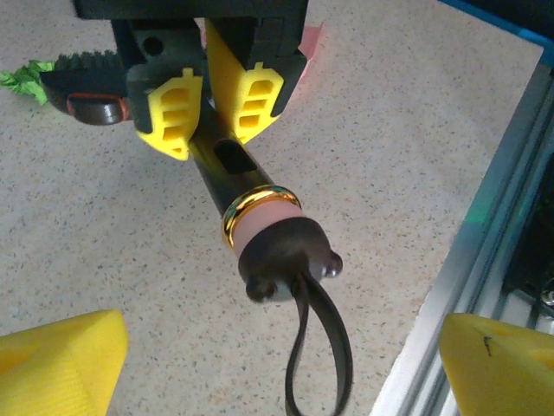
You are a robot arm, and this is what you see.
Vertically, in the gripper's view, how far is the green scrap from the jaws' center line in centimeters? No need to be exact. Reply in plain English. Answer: The green scrap is 3 centimeters up.
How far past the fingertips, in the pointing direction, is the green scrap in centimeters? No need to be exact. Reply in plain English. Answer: Roughly 29 centimeters ahead of the tips.
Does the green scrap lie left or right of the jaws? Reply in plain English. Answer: Confirmed: left.
